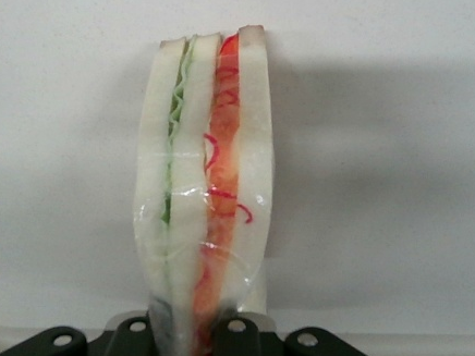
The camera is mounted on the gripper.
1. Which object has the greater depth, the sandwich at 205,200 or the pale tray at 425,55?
The pale tray.
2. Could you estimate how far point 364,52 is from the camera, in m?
0.194 m.
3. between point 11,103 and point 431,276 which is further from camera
Point 431,276.
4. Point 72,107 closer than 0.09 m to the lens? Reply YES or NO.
NO.
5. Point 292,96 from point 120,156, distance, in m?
0.092 m.
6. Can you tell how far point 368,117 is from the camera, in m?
0.206 m.
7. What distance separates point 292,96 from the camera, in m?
0.203 m.
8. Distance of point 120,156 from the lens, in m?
0.217 m.
